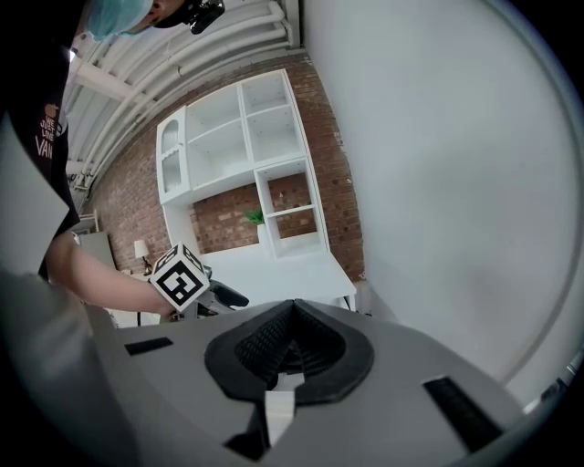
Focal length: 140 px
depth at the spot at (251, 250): 989 millimeters.
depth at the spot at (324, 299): 360 millimeters.
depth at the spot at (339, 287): 381 millimeters.
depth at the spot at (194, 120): 727 millimeters.
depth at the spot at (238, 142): 865 millimeters.
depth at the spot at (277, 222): 1020 millimeters.
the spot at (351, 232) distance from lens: 1000 millimeters.
